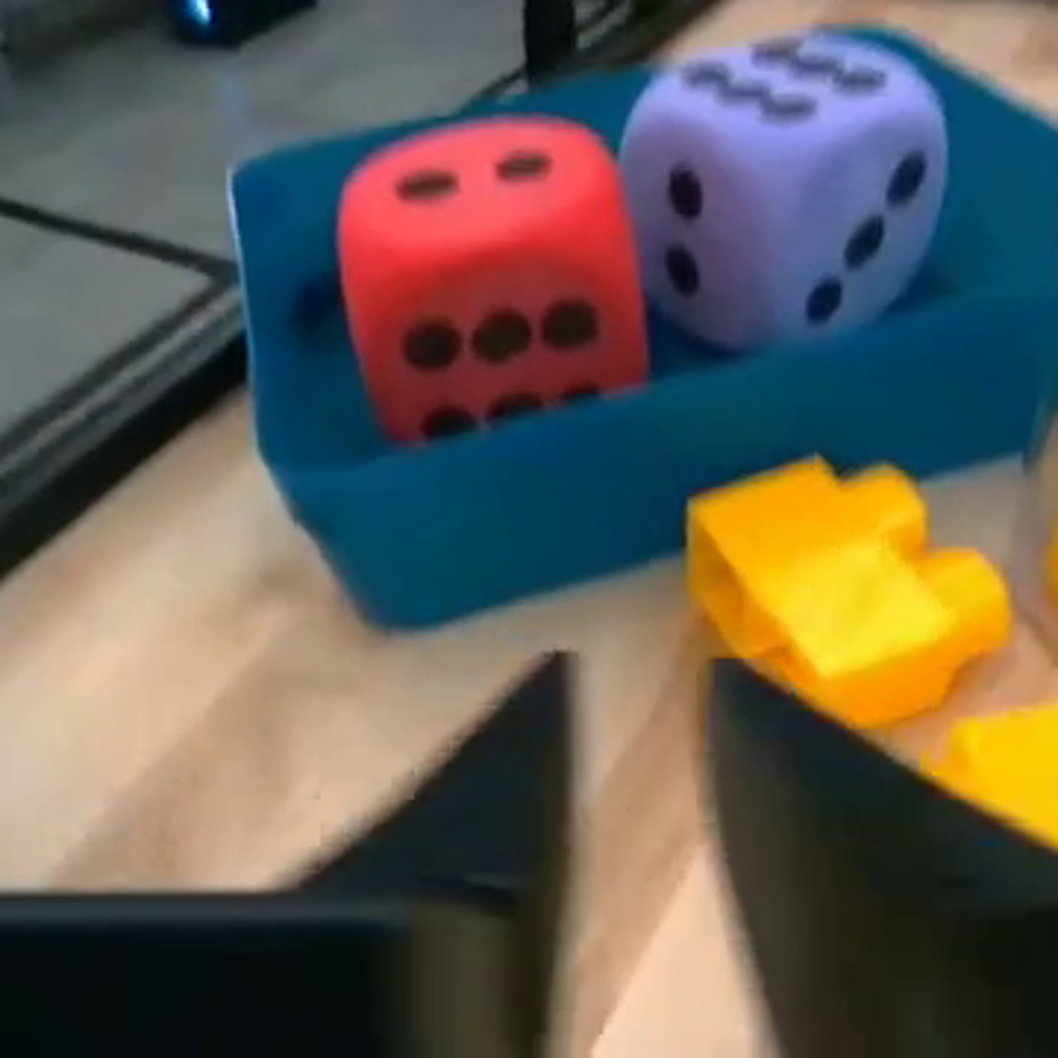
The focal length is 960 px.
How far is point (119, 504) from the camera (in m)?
0.316
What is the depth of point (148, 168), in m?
2.647
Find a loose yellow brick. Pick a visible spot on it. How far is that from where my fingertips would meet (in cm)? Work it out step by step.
Where the fingertips would meet: at (649, 705), depth ~ 11.0 cm
Loose yellow brick: at (847, 583), depth ~ 22.2 cm
Ahead = object depth - fingertip depth = 22.2 - 11.0 = 11.2 cm
Right of the fingertips ~ 5.7 cm
Down from the fingertips ~ -0.9 cm
Distance = sqrt(ahead**2 + right**2 + down**2) = sqrt(11.2**2 + 5.7**2 + (-0.9)**2) = 12.6 cm
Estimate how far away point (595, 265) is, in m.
0.257
